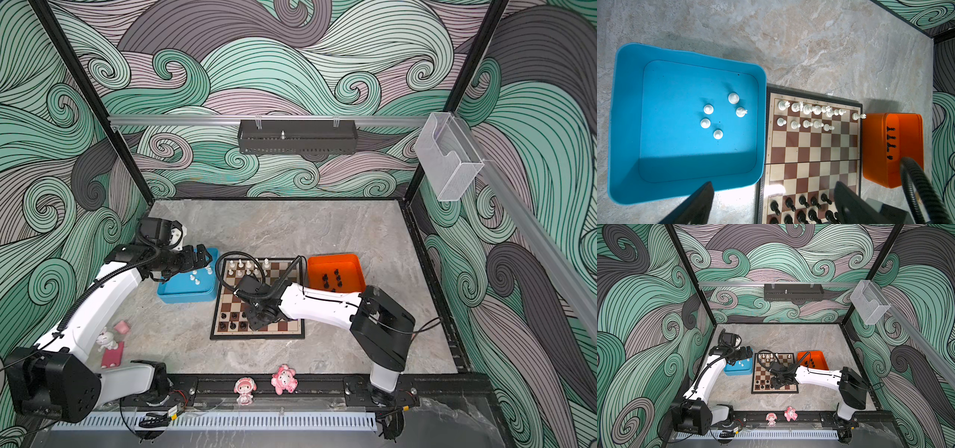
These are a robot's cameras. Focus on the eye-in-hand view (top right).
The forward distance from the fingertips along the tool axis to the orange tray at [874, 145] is 20.4 centimetres.
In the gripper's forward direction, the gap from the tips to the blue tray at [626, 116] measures 8.6 centimetres.
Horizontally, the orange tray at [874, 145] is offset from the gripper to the right.
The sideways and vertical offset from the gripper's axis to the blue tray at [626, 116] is 18.9 centimetres left and 1.4 centimetres up.
